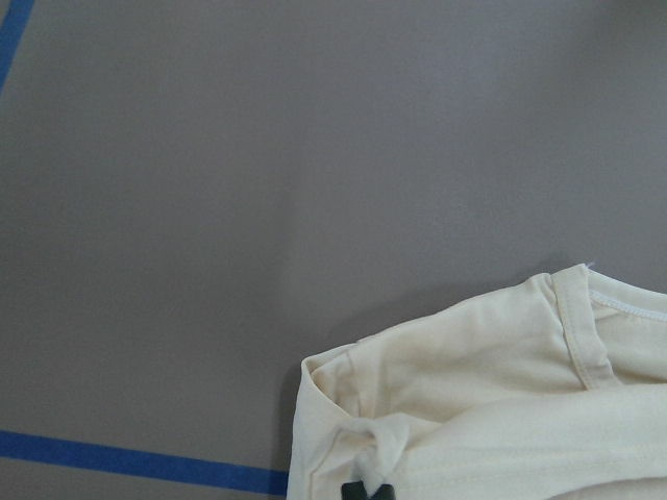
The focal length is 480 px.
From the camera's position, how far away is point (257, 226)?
9.10 inches

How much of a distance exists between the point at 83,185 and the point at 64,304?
54 millimetres

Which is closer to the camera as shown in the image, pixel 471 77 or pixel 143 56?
pixel 143 56

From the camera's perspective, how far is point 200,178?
230 millimetres

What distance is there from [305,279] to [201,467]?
93 millimetres

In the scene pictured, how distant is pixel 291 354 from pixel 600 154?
8.25 inches

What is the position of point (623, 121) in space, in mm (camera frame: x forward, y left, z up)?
(287, -172, 78)

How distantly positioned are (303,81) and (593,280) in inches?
7.35

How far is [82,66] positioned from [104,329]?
0.410 ft

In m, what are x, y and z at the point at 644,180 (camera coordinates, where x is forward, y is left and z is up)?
(0.282, -0.181, 0.042)

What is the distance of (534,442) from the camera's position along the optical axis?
8.71 inches

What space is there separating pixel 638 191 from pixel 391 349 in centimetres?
17.7

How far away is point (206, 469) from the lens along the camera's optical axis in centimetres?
20.7

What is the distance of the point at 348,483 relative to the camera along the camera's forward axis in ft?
0.602

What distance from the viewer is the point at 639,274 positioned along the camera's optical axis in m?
0.269

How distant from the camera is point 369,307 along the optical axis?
235mm

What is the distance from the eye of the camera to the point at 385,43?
264mm

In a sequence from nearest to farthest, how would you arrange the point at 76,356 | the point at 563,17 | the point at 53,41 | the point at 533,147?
the point at 76,356
the point at 53,41
the point at 533,147
the point at 563,17

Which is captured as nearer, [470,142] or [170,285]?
[170,285]

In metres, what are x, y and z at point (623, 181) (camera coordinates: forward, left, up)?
(0.279, -0.167, 0.041)

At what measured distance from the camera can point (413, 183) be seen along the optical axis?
25.1 centimetres

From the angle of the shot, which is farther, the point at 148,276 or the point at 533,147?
the point at 533,147

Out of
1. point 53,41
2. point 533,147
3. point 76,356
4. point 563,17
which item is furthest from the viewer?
point 563,17
